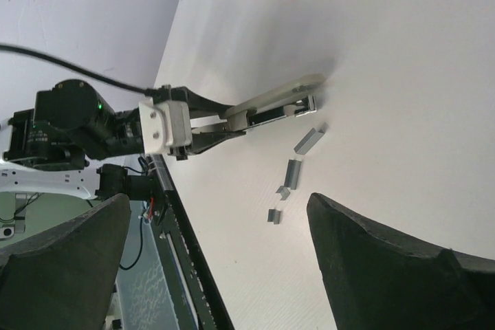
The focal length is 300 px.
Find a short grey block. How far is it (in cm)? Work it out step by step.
Position in the image: (313, 135)
Edges: (297, 153), (319, 130)
Span in pixels = √((319 - 297)² + (153 - 130)²) = 32 px
Actual span ≈ 3.5 cm
Depth = focal length × actual span / span in pixels = 300 × 3.5 / 32 = 32.8 cm
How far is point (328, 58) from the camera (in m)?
0.321
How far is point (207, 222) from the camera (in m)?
0.511
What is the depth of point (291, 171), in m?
0.347
